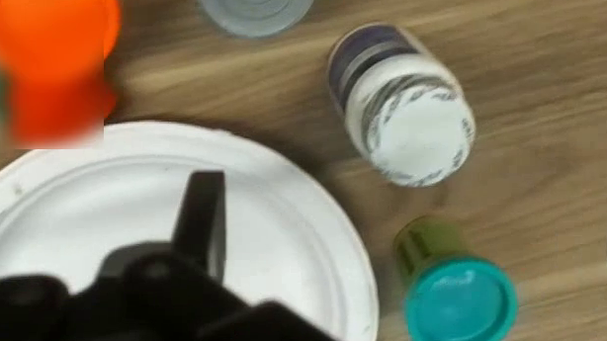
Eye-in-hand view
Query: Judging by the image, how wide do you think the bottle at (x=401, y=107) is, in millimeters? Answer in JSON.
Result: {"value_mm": 47}
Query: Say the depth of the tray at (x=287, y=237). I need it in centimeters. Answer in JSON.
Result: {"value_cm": 36.0}
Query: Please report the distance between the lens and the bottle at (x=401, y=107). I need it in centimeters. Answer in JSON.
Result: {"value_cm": 25.8}
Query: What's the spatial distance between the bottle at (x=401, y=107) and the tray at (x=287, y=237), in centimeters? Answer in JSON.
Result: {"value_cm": 12.9}
